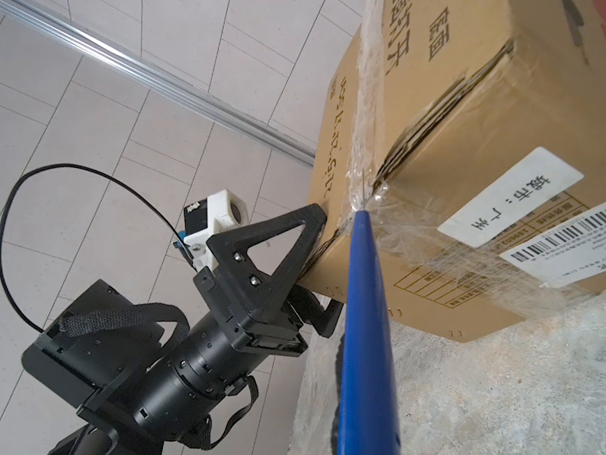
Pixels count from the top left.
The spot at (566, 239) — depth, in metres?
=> 0.20 m
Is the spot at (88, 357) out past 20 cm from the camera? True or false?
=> True
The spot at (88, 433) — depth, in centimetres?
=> 31 cm
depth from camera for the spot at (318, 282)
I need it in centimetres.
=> 28 cm
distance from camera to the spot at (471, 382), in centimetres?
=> 31 cm
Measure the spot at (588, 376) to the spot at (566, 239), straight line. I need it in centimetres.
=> 10 cm
